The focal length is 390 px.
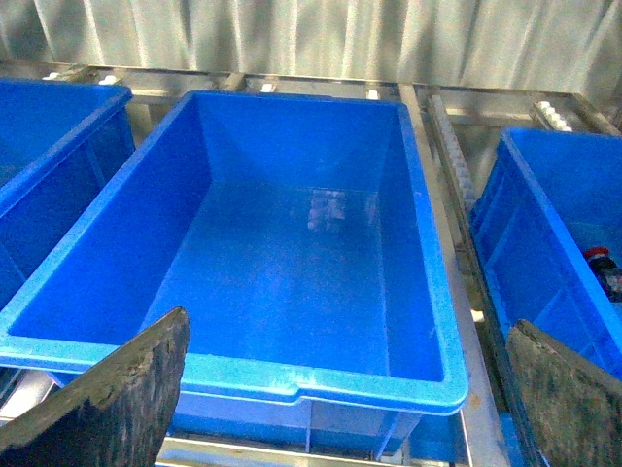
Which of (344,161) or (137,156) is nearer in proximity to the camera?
(137,156)

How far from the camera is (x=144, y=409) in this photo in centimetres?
7.8

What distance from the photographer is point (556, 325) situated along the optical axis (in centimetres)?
39.2

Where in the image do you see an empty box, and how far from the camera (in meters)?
(321,374), 0.255 meters

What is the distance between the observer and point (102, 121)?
1.842 feet

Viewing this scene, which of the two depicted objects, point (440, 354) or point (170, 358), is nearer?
point (170, 358)

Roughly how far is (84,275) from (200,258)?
8.97 inches

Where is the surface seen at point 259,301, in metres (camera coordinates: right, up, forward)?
(-0.070, -0.084, 0.525)

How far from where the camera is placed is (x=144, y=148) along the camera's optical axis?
1.619 ft

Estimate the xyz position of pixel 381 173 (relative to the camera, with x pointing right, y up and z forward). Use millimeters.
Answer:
(131, 121, 720)

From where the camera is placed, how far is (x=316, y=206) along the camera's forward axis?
0.70 metres

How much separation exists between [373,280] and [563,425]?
1.596ft

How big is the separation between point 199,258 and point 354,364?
0.28 metres

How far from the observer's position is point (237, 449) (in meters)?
0.38

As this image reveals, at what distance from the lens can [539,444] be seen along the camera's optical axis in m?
0.09

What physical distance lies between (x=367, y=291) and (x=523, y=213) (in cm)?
22.6

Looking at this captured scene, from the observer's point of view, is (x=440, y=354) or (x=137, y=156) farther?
(x=137, y=156)

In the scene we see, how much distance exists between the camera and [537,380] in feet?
0.29
